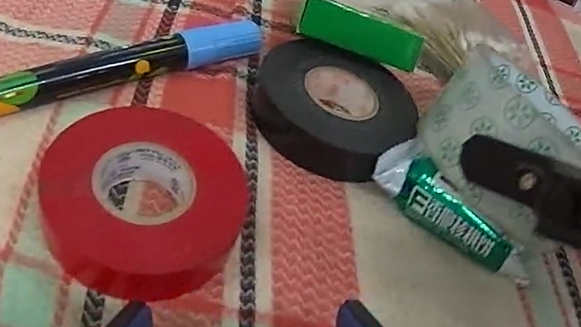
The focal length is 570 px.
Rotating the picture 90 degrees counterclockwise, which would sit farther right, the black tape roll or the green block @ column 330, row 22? the black tape roll
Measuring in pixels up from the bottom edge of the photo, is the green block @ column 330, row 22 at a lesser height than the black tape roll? no
